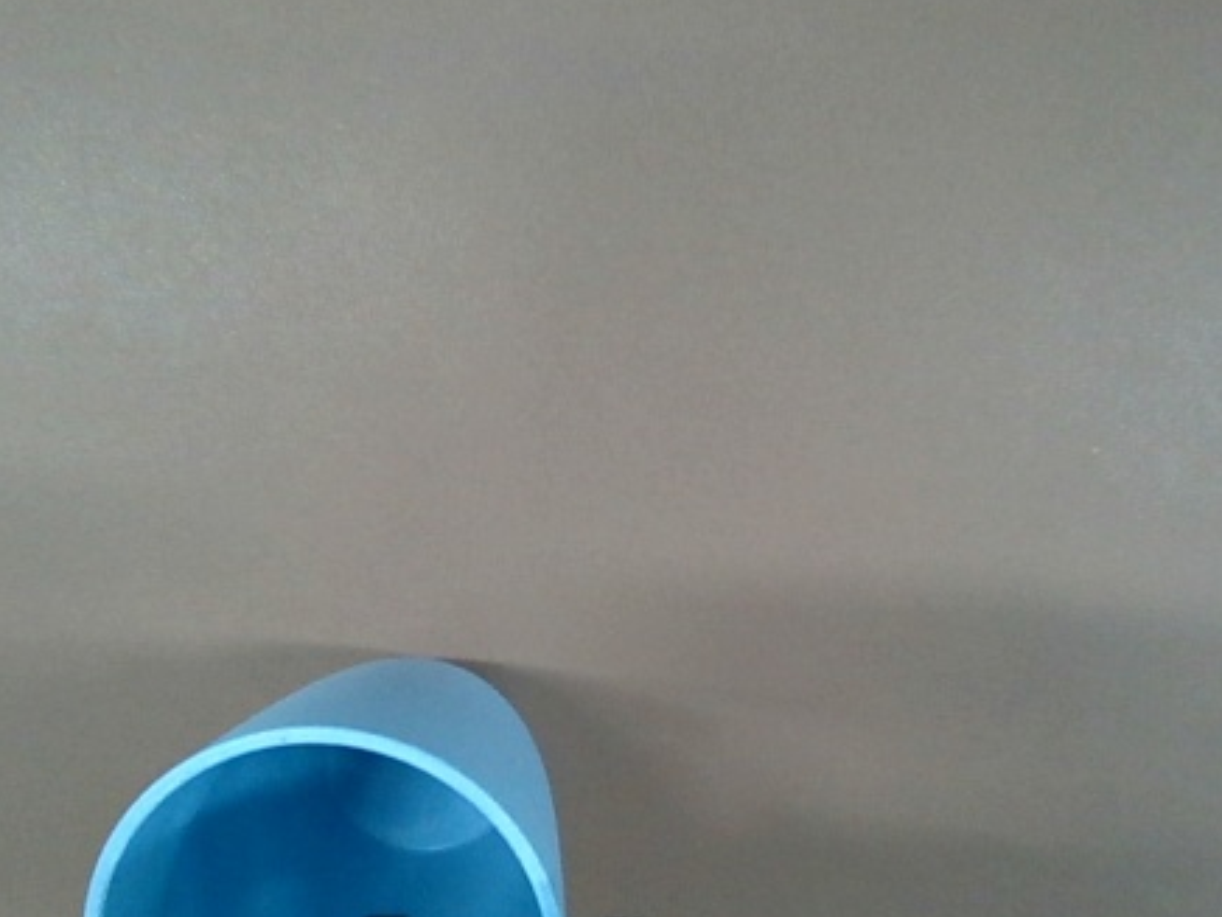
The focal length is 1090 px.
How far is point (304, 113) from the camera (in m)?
0.25
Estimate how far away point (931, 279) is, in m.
0.26
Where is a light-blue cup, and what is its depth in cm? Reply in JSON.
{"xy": [388, 792], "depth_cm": 28.0}
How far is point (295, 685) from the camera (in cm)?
27.7
